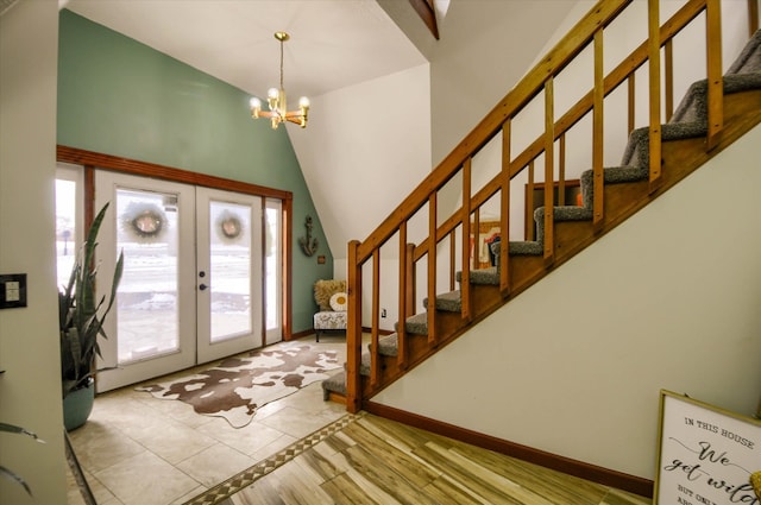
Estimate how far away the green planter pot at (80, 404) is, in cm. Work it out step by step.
Edges: (90, 377), (67, 431)
True size ≈ 40.1 cm
Size in the image = √((90 − 67)² + (431 − 377)²) = 59 px
Focal length ≈ 330 px
Distance from the camera = focal length × true size / size in the image = 330 × 40.1 / 59 = 224.3 cm
